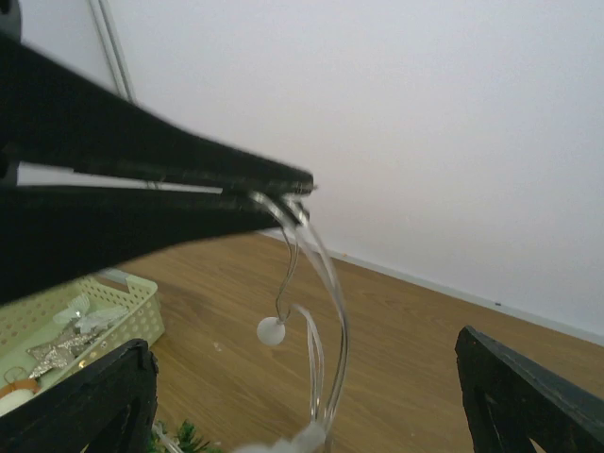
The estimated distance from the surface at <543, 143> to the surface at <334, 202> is 32 cm.
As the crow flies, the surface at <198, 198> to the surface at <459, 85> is 47 cm.
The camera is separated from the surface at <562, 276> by 50 cm.
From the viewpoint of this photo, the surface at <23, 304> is 54 cm away.
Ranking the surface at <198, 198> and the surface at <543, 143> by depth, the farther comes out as the surface at <543, 143>.
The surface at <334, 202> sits 66 cm from the camera.
